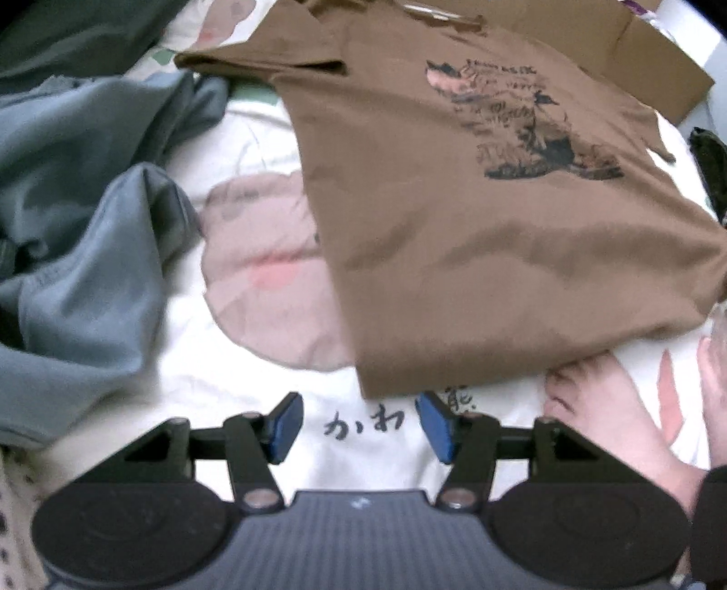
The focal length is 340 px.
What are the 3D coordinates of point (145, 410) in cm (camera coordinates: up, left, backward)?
(-6.1, 13.4, -17.2)

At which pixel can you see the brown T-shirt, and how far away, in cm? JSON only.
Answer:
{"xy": [477, 236], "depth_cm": 23.1}

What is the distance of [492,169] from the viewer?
10.08 inches

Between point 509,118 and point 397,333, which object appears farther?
point 509,118

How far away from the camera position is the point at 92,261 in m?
0.149

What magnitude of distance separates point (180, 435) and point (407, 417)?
13.2cm

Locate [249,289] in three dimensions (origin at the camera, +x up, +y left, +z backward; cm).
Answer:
(1.4, 7.2, -20.8)

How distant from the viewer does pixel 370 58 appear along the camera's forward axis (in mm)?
304

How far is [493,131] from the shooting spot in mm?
272

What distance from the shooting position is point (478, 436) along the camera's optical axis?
8.2cm

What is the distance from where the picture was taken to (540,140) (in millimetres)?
282

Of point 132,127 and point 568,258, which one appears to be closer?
point 132,127

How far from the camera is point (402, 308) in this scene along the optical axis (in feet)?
0.669

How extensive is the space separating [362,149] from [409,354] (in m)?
0.166

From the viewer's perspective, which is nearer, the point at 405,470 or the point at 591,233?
the point at 405,470

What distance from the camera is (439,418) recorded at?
10.4 centimetres

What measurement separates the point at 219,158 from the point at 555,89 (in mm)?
428

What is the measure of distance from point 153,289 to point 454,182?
22.8cm
